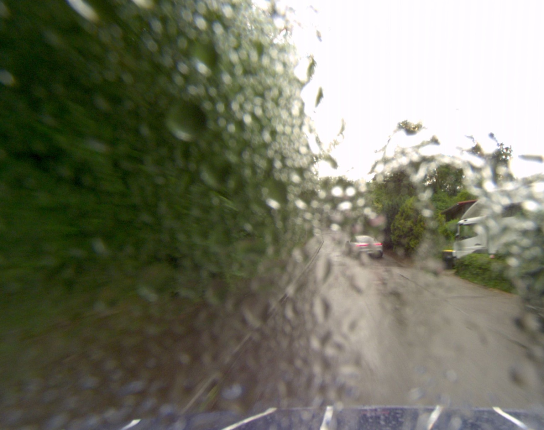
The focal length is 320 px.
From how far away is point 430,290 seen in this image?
10.2 m

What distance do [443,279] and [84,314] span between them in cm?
1391

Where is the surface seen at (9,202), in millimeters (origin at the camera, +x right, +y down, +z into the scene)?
(-2469, -91, 3697)

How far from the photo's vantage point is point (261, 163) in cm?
714

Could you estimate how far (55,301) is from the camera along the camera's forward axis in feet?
14.4

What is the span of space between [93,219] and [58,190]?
55 centimetres

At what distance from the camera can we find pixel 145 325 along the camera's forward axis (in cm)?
562

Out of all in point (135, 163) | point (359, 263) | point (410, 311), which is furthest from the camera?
point (359, 263)

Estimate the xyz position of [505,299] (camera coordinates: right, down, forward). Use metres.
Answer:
(6.66, 2.39, 8.01)

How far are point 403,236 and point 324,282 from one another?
371 inches

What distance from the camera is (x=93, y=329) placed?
4.86 metres

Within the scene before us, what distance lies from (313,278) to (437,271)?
8174mm

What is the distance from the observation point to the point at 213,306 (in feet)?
24.8

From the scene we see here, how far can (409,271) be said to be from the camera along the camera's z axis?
17.1 metres

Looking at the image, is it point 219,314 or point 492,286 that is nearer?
point 219,314

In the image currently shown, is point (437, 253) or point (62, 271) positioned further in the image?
point (437, 253)

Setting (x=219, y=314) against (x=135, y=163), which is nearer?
(x=135, y=163)

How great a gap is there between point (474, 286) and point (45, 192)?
11490 mm

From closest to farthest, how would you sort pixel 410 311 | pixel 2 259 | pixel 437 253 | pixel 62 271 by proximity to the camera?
pixel 2 259 < pixel 62 271 < pixel 410 311 < pixel 437 253

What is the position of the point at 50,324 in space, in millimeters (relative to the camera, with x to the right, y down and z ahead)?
(-2530, 1314, 4270)

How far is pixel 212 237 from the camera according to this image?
795cm

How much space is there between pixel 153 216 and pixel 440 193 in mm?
80972

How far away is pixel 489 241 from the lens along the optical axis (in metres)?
11.9
